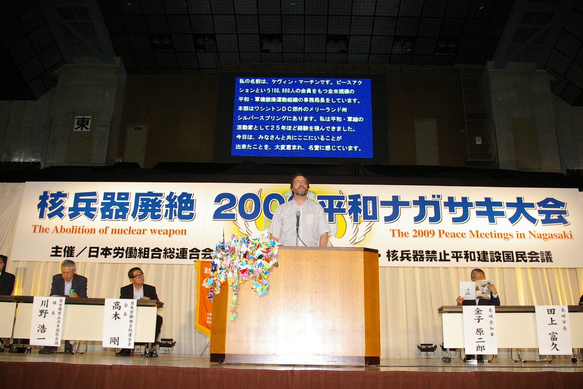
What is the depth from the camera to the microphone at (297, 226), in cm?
340.8
